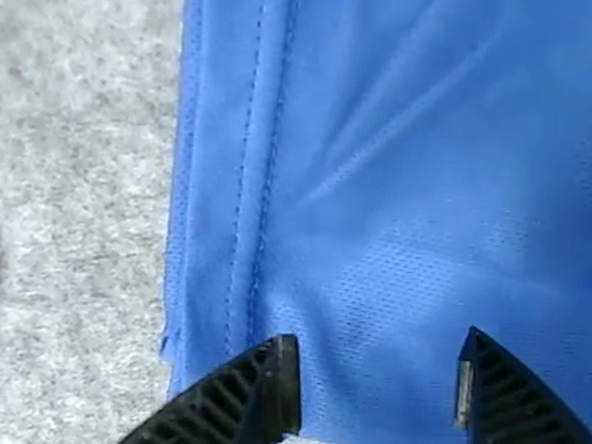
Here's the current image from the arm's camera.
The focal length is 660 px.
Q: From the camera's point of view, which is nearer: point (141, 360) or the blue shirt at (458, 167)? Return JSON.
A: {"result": "blue shirt at (458, 167)"}
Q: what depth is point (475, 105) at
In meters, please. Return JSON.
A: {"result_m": 0.138}
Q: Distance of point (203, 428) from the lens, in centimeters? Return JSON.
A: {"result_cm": 10.1}
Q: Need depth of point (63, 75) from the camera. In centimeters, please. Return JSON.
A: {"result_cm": 13.8}
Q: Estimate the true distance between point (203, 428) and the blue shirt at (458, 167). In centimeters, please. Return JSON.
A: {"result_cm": 7.8}
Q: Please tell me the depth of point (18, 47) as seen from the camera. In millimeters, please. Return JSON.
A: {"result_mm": 136}
